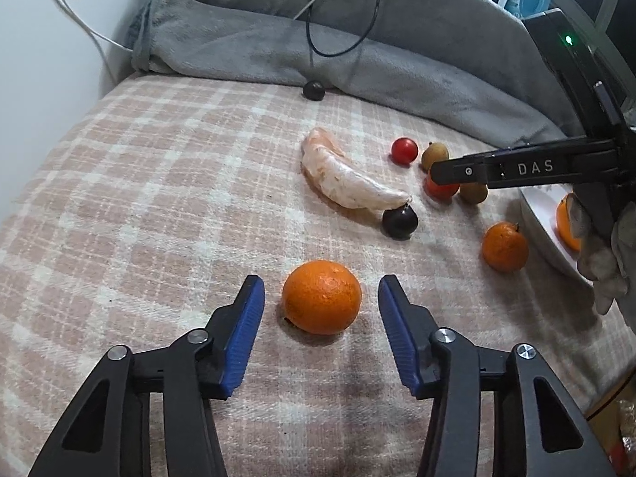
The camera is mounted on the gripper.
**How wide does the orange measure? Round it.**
Roughly 3 cm.

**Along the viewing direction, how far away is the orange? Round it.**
Roughly 11 cm from the viewpoint.

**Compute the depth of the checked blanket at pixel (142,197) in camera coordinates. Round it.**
Roughly 15 cm from the viewpoint.

